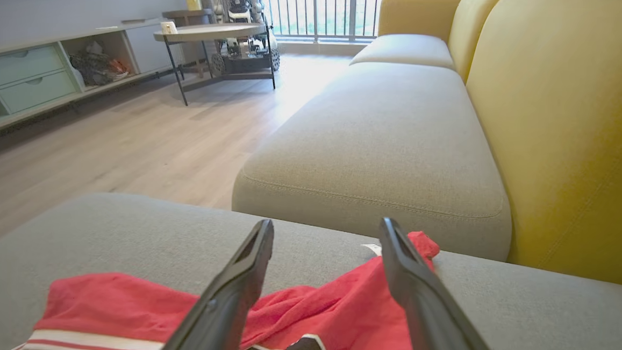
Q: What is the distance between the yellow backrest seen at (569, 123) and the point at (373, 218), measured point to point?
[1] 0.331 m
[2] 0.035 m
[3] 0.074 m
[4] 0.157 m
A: [1] 0.331 m
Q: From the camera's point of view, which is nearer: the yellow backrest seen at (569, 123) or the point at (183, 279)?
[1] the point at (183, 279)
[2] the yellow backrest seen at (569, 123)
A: [1] the point at (183, 279)
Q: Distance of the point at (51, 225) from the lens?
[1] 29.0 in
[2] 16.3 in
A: [2] 16.3 in
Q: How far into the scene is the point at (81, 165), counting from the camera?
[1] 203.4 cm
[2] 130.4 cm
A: [2] 130.4 cm
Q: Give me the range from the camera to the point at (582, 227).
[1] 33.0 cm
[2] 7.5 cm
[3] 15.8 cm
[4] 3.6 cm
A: [1] 33.0 cm
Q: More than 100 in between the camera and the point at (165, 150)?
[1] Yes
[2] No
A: [2] No
